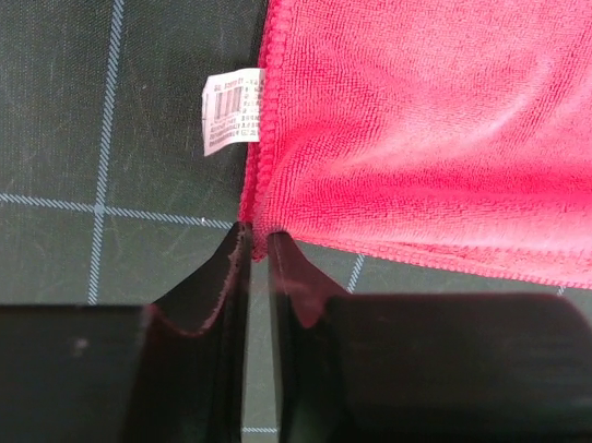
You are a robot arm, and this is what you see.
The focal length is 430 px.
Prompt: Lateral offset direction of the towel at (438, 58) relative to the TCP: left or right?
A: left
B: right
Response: B

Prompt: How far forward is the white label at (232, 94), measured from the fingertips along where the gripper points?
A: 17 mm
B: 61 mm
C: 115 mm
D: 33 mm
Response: D

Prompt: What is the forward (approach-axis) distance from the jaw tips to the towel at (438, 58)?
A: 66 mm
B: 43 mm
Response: B

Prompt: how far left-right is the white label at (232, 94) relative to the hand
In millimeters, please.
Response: 9 mm to the left

